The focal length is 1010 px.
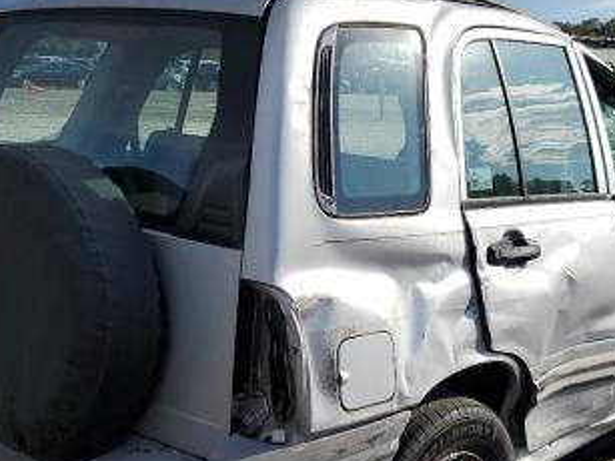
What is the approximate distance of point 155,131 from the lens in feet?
9.80

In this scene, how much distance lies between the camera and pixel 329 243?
8.47 feet

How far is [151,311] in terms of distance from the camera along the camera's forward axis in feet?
8.17

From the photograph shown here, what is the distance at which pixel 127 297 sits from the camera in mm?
2442

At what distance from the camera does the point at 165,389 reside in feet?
8.58

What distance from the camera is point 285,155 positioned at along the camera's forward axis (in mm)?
2561

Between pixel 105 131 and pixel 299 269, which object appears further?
pixel 105 131

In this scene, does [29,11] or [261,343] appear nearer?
[261,343]

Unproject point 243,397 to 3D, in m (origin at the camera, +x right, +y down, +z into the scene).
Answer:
(-0.16, 0.42, 2.52)

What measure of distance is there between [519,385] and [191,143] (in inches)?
52.3

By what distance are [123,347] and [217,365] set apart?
9.5 inches

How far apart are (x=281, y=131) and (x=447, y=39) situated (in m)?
0.80

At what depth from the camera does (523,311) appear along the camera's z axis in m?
3.14

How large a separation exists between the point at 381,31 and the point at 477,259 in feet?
2.34

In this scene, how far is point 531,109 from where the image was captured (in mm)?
3441

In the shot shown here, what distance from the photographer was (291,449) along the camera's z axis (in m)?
2.46

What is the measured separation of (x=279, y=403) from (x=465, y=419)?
2.24 feet

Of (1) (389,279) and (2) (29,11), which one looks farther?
(2) (29,11)

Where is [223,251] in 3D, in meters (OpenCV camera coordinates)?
(-0.21, 0.05, 2.52)

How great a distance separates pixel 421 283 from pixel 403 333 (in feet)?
0.55

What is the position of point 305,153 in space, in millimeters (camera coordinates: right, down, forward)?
(-5, -196, 2600)
